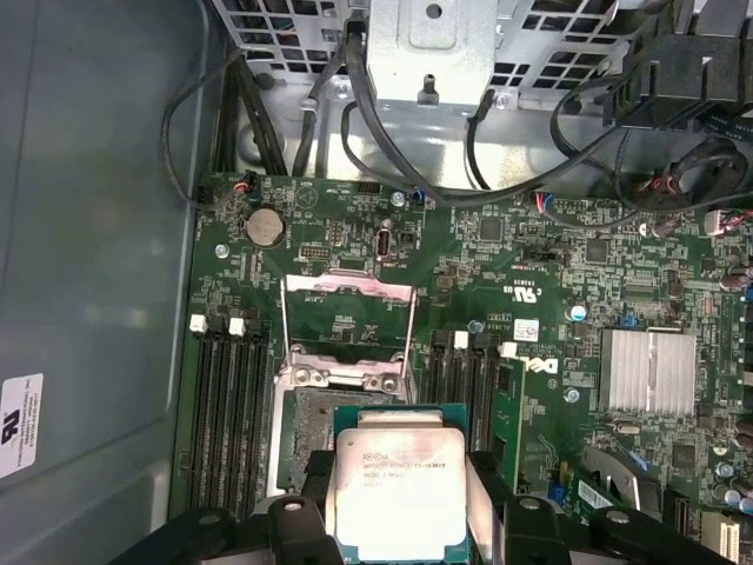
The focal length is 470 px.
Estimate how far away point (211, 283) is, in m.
0.26
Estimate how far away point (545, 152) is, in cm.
27.0
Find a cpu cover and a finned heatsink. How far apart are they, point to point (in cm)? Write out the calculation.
Cpu cover: at (351, 281), depth ≈ 24.8 cm
Finned heatsink: at (646, 371), depth ≈ 23.7 cm
Gap across the image ≈ 15.8 cm
Depth gap = 24.8 - 23.7 = 1.1 cm
Total distance = √(gap across the image² + depth gap²) = √(15.8² + 1.1²) = 15.8 cm
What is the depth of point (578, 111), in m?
0.27
